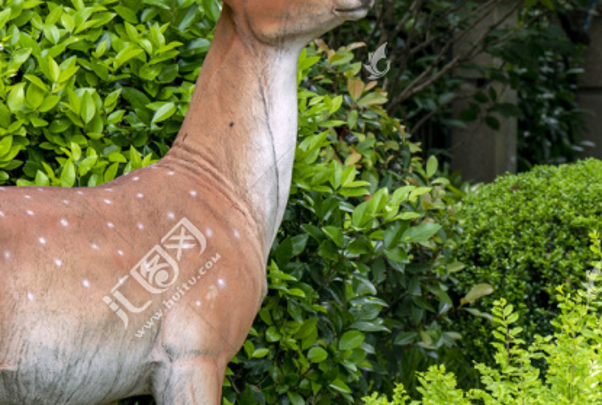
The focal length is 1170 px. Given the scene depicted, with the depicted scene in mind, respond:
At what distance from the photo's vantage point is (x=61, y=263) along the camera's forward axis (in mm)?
3081

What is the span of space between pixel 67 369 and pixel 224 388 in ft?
2.95

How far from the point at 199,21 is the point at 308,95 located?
49 centimetres

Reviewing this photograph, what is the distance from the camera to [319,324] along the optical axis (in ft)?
13.4

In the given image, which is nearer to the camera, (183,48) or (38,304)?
(38,304)

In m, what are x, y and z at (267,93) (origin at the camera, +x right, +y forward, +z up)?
(-0.10, 3.50, 0.32)

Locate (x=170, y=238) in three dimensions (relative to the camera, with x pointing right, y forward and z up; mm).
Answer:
(-369, 3300, -102)

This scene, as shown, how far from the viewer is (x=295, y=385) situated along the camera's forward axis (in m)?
3.93

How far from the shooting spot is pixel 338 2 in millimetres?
3409

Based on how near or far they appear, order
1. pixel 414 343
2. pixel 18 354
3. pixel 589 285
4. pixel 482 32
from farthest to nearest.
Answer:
pixel 482 32 → pixel 414 343 → pixel 589 285 → pixel 18 354

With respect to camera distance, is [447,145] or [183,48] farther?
[447,145]

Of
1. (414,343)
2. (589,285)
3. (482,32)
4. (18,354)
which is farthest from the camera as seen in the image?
(482,32)

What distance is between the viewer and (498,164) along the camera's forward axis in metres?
9.80

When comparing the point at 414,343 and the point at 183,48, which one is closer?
the point at 183,48

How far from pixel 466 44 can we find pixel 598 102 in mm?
2313

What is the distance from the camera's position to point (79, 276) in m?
3.09

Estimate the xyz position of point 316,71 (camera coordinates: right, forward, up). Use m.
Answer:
(0.06, 5.10, 0.56)

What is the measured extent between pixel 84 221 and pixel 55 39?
82 cm

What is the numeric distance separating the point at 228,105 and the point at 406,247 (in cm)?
112

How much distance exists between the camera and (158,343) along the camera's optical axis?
3208mm

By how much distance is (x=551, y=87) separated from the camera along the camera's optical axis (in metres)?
11.3

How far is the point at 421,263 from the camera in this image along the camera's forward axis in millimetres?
5162

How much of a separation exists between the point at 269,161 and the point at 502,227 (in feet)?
9.68
